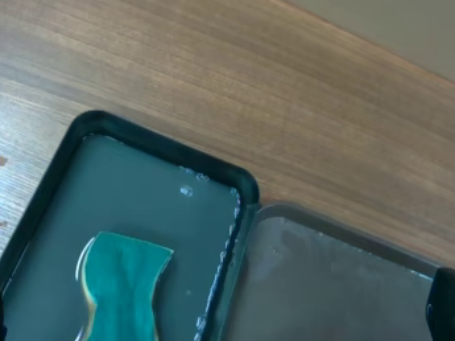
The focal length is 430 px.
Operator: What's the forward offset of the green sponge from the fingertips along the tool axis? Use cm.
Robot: 20.9
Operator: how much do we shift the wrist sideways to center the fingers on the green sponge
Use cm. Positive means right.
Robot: -7.8
